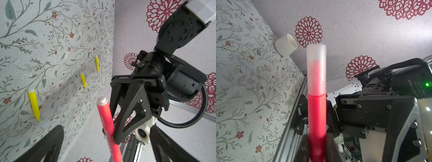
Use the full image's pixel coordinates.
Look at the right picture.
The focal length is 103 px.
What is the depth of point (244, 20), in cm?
43.7
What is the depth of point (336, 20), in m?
0.588
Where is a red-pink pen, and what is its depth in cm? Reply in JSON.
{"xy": [317, 116], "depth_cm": 8.2}
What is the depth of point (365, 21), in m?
0.580
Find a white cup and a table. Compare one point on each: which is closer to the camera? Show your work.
White cup: pixel (286, 44), depth ≈ 52.9 cm
Table: pixel (219, 84), depth ≈ 26.8 cm
Compare the depths: 26.8 < 52.9
Answer: table
